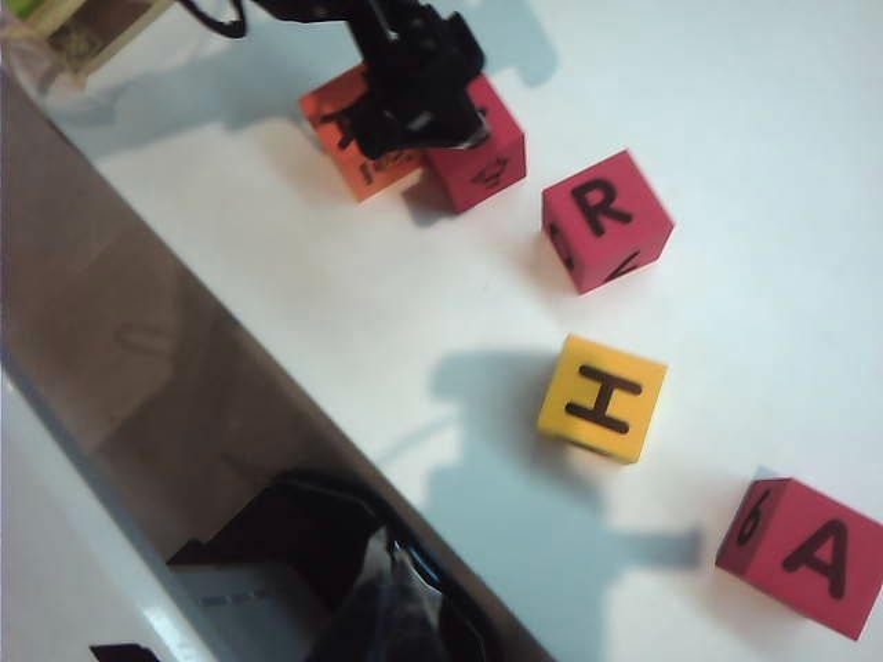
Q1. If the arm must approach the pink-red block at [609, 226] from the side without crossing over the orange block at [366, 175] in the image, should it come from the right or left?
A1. Right.

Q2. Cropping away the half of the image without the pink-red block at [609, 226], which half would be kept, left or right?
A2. Right.

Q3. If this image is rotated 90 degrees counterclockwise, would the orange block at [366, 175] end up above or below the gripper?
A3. Below.

